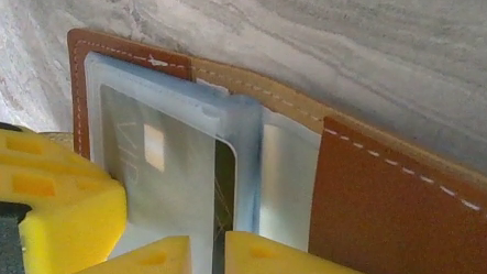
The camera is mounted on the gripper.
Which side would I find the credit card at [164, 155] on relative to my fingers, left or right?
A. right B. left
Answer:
B
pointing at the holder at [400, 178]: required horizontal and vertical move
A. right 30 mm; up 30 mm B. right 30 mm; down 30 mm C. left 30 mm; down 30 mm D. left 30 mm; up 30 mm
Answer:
A
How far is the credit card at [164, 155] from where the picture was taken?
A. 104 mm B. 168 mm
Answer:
A
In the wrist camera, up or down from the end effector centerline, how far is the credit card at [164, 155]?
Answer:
up 13 mm
